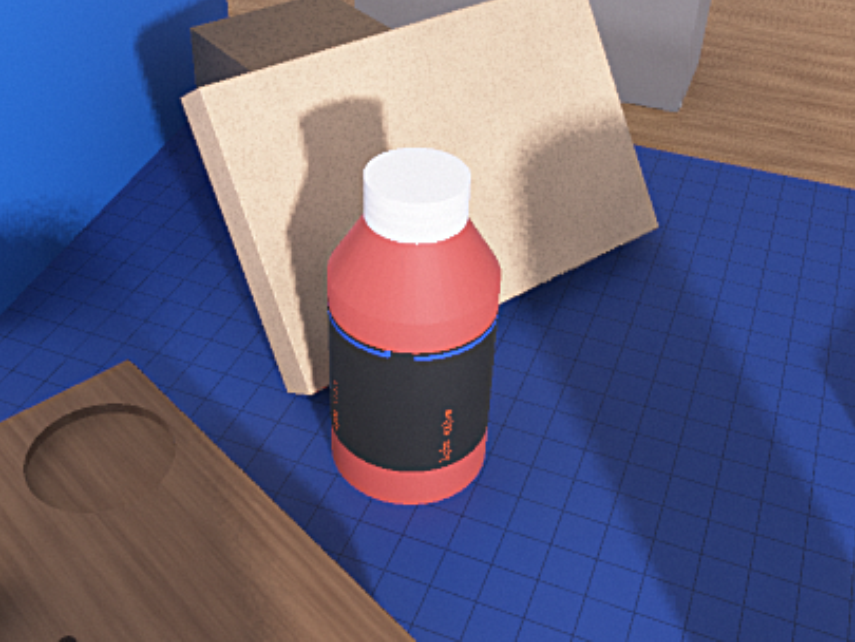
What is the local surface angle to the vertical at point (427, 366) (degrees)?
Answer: 0 deg.
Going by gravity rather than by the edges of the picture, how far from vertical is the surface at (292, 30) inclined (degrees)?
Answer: 90 deg.
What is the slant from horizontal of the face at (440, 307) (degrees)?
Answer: 59 deg.
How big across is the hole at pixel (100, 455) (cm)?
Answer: 4.3 cm.
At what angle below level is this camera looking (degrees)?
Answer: 39 deg.
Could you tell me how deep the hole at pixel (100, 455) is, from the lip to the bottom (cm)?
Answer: 0.4 cm.
